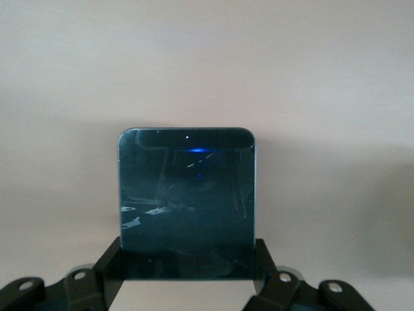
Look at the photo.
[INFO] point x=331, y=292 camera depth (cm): 9.7
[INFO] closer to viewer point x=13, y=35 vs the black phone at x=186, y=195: black phone at x=186, y=195
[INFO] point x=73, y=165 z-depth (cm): 20.4
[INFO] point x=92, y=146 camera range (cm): 20.2
